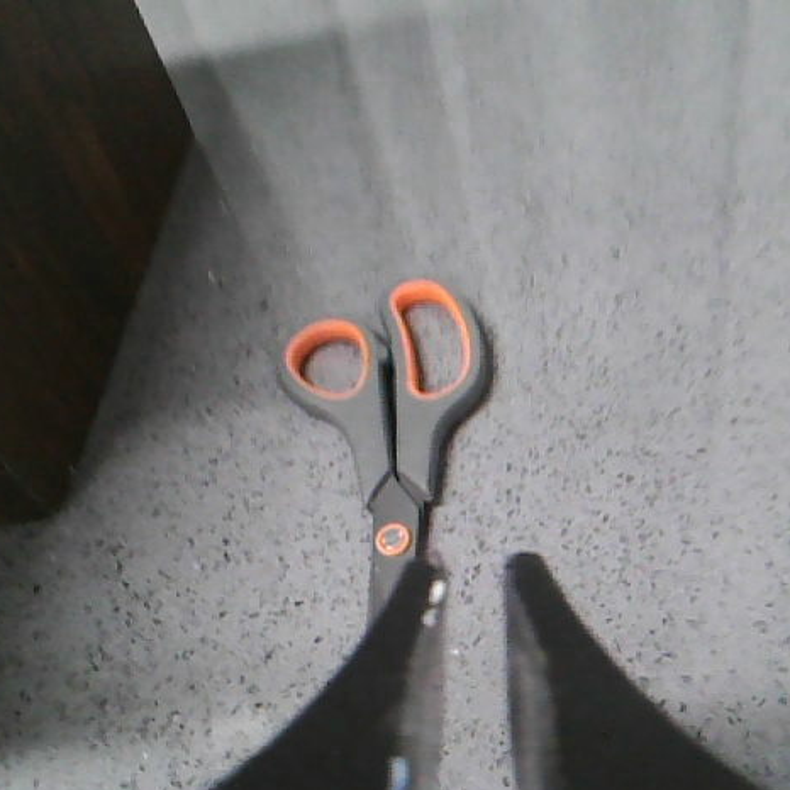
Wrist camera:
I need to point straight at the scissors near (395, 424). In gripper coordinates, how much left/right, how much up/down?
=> left by 2.5 cm, down by 4.2 cm
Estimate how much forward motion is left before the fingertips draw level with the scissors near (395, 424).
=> about 16.8 cm
